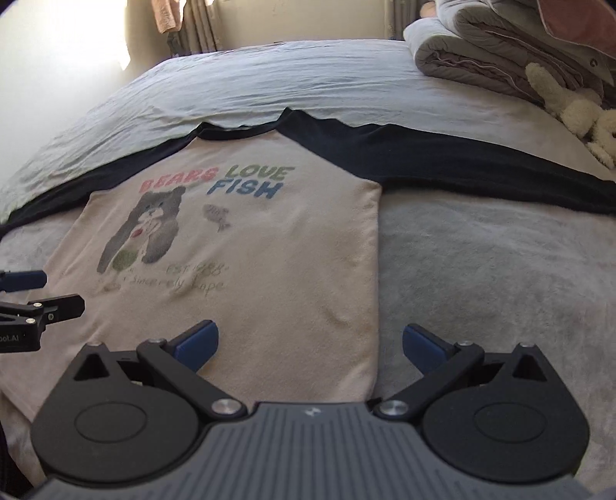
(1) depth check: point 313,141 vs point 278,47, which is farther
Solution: point 278,47
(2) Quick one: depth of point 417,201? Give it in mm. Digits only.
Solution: 256
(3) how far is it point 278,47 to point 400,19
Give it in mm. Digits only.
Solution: 1285
